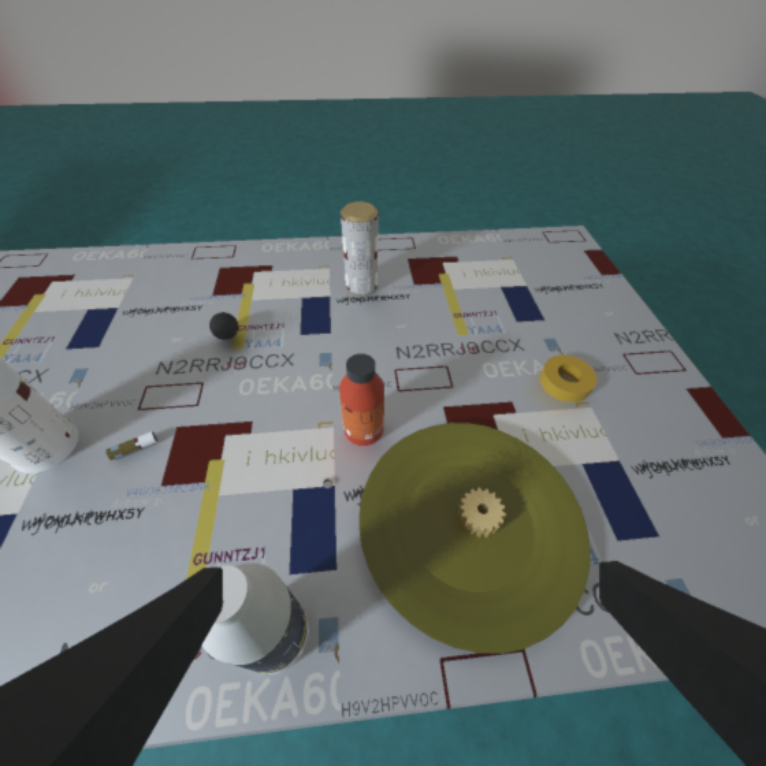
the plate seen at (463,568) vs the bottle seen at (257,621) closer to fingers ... The bottle
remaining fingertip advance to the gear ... 30.6 cm
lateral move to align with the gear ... 10.6 cm to the right
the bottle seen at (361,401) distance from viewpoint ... 41.0 cm
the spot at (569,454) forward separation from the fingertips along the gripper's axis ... 36.5 cm
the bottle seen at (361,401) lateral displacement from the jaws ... 2.1 cm to the left
